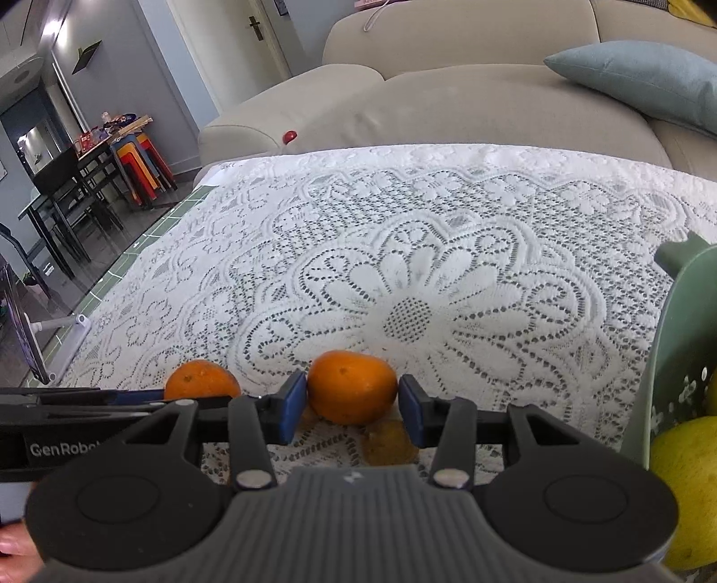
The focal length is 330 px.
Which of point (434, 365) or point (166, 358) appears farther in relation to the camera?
point (166, 358)

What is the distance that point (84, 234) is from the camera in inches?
105.92

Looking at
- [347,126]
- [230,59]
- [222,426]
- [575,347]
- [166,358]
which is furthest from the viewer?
[230,59]

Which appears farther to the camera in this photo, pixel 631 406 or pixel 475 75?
pixel 475 75

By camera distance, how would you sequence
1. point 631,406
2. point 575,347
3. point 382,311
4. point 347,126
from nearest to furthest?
point 631,406 < point 575,347 < point 382,311 < point 347,126

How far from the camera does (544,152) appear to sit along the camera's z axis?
31.3 cm

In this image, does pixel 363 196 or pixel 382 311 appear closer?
pixel 382 311

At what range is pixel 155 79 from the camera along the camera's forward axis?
64.94 inches

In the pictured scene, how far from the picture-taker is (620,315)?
0.520ft

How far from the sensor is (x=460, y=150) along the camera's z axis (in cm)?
36.1

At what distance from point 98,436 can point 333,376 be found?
0.333 ft

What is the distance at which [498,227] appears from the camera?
0.814 feet

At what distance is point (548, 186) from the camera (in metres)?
0.266

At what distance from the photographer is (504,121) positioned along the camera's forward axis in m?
0.398

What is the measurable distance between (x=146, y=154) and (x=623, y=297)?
280.2 cm

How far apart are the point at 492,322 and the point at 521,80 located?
59.2cm

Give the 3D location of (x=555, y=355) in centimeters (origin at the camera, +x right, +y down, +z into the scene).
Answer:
(11.2, 3.0, 16.0)

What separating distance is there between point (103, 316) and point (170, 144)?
2402 millimetres

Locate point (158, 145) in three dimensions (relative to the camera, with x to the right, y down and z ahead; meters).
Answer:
(-1.576, -1.265, 2.165)

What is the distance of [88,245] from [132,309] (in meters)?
3.194

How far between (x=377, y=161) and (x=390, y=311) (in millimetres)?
256

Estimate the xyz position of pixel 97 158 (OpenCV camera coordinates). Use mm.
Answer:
(-2423, -1359, 2267)

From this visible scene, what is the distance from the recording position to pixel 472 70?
24.68 inches
